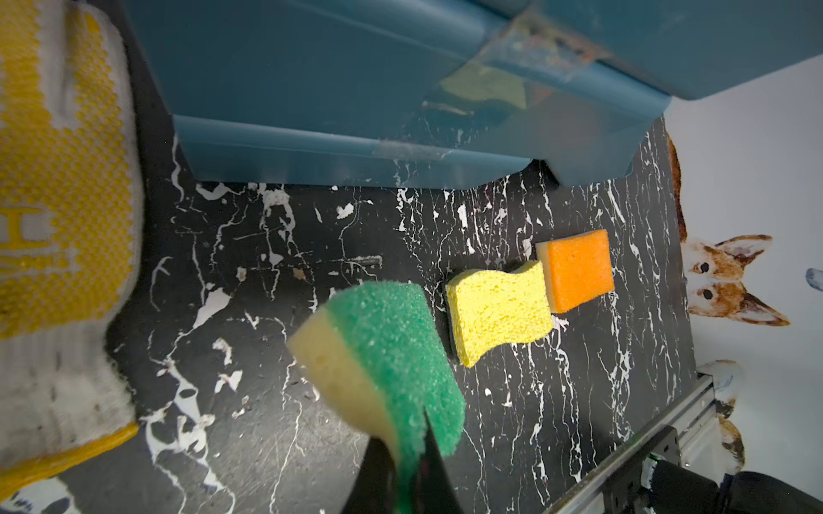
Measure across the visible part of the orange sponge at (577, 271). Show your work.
Real size ≈ 6.9 cm
Edges: (570, 237), (585, 301)
Apparent size = √((585 - 570)² + (301 - 237)²) = 66 px
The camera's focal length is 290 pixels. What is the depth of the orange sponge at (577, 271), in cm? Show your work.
Distance = focal length × real size / apparent size = 290 × 6.9 / 66 = 30.3 cm
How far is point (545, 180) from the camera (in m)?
0.330
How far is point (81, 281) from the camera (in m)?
0.131
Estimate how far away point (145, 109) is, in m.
0.156
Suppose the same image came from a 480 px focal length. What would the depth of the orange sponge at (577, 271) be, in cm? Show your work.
Distance = focal length × real size / apparent size = 480 × 6.9 / 66 = 50.2 cm
